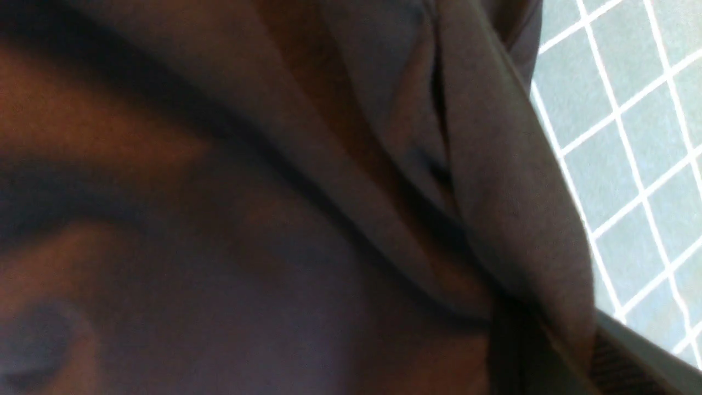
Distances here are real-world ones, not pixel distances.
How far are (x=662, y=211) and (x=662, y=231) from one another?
1.3 centimetres

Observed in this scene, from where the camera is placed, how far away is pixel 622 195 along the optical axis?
0.304 metres

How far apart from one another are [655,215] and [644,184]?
2.4cm

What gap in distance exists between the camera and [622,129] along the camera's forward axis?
298mm

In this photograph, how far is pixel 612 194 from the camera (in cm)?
30.1

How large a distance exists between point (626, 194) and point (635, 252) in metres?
0.039

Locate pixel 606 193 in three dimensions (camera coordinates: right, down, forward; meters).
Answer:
(0.147, -0.008, 0.299)

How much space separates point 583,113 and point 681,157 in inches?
3.50

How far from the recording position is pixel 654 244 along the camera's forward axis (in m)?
0.320

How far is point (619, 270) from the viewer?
1.021 feet

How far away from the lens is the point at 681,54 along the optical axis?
1.012ft

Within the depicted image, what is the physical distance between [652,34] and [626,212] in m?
0.107

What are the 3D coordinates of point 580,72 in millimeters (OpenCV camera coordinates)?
(123, -75, 280)

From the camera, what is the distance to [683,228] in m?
0.329

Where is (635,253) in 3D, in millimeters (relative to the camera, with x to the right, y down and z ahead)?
(173, 30, 315)

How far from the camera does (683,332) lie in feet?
1.120

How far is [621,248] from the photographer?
309 mm

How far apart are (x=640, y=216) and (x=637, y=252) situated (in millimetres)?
22
